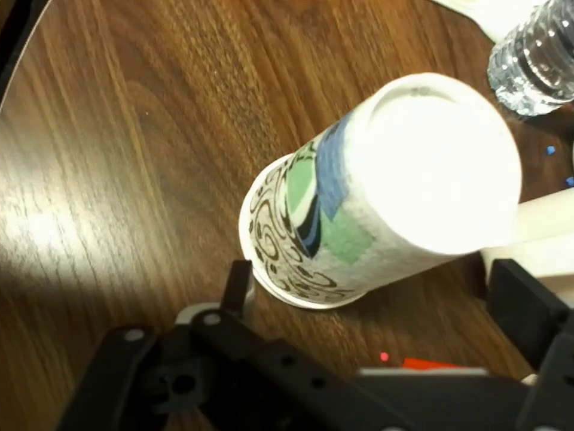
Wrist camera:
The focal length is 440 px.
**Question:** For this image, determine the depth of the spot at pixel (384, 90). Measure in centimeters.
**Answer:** ~13.5 cm

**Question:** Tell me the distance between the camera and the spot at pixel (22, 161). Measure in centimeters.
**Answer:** ~21.7 cm

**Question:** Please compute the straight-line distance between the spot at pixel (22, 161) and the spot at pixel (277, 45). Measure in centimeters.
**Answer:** ~15.5 cm

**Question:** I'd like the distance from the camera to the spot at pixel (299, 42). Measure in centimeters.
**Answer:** ~27.5 cm

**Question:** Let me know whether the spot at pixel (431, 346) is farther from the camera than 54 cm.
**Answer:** No

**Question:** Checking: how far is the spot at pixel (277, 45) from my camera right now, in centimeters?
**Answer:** ~27.0 cm

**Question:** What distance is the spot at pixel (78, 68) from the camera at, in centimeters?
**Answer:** ~23.3 cm

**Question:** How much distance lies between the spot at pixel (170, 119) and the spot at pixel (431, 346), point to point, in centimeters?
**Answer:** ~20.0 cm

